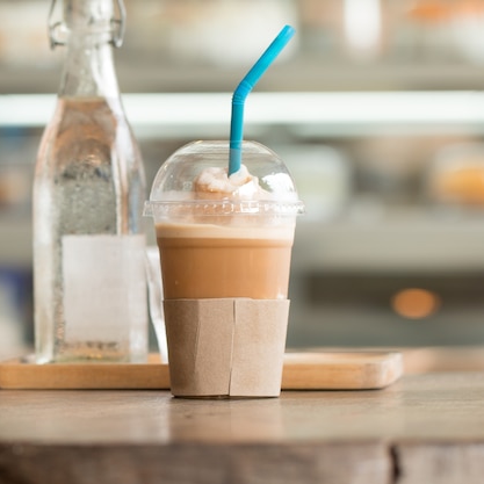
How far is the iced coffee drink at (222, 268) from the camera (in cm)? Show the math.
Endpoints: (222, 141), (222, 396)
Actual size ~ 15.4 cm
Size in pixels = 396 - 141 = 255 px
Focal length ~ 1890 px
Distance = focal length * actual size / size in pixels = 1890 * 15.4 / 255 = 114.1 cm
